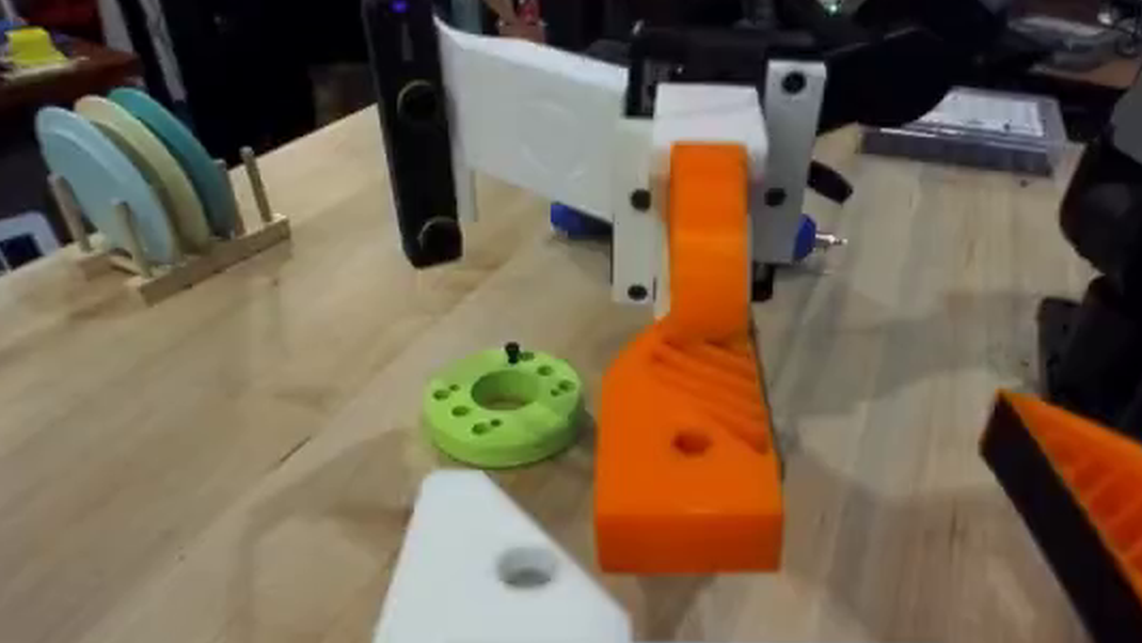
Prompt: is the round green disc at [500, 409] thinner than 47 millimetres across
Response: No

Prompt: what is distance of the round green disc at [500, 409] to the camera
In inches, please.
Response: 17.7 inches

